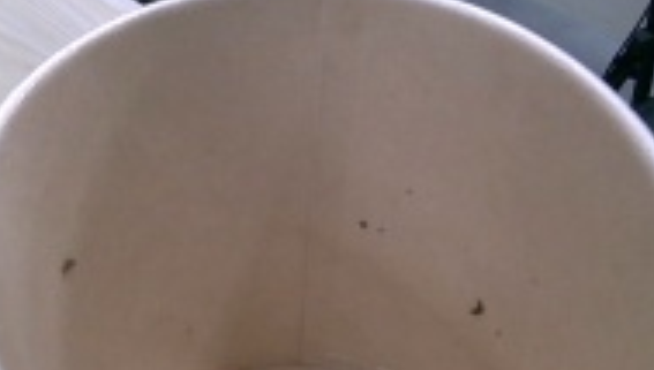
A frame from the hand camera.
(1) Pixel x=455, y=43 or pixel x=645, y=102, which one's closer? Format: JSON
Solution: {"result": "pixel x=455, y=43"}
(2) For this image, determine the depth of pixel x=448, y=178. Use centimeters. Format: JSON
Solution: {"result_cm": 11.1}
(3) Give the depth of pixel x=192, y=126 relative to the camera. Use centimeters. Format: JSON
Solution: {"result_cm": 10.7}
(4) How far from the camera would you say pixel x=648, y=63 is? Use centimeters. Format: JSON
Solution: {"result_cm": 99.0}
